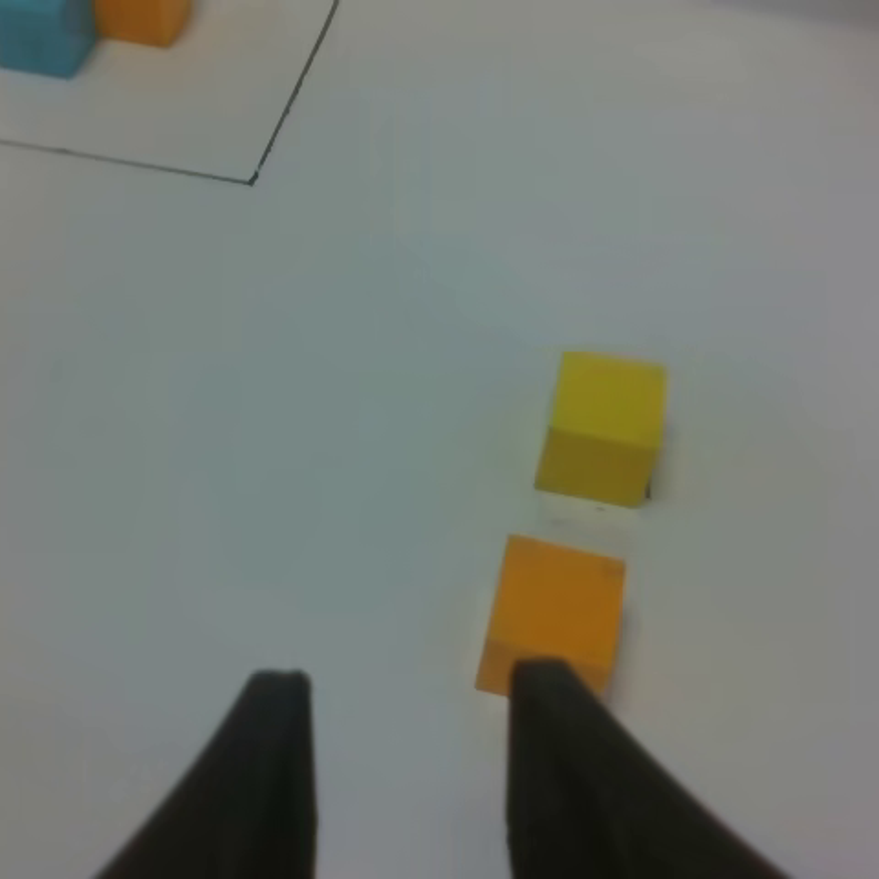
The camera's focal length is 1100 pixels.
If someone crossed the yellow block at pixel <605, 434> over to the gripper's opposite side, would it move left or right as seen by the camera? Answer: left
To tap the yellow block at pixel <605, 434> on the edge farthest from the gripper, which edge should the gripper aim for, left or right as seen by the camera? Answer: right
